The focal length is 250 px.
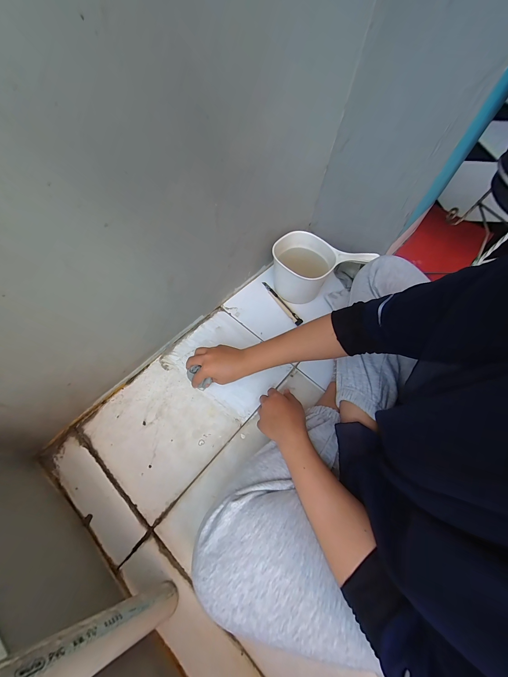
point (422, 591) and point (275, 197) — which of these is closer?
point (422, 591)

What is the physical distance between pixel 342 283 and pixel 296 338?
0.38 metres

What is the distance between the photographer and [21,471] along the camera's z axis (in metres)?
0.41

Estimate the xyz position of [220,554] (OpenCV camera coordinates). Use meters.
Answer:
(-0.040, 0.259, 0.303)

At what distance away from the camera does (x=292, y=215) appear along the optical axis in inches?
28.49

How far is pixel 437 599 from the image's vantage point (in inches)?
7.54

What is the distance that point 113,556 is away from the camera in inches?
16.32

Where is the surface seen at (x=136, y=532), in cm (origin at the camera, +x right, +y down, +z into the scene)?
(-19.9, 33.0, 42.9)

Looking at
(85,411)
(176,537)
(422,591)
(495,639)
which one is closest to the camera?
(495,639)

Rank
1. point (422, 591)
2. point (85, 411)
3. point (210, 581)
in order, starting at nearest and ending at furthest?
point (422, 591), point (210, 581), point (85, 411)

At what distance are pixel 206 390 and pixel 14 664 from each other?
38.9 centimetres

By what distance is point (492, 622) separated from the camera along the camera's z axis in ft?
0.50

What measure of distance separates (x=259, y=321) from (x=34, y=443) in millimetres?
491

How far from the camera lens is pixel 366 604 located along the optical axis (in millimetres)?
256

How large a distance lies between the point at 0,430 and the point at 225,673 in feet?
1.55

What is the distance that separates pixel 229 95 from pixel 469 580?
69.3cm

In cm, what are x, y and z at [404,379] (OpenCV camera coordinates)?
(27.2, 7.5, 45.8)

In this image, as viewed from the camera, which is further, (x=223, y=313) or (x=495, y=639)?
(x=223, y=313)

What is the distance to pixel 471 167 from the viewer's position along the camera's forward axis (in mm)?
1090

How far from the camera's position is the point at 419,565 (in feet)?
0.70

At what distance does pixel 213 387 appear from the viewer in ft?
1.79

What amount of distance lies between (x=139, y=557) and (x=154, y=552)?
24 millimetres

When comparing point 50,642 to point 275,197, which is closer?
point 50,642
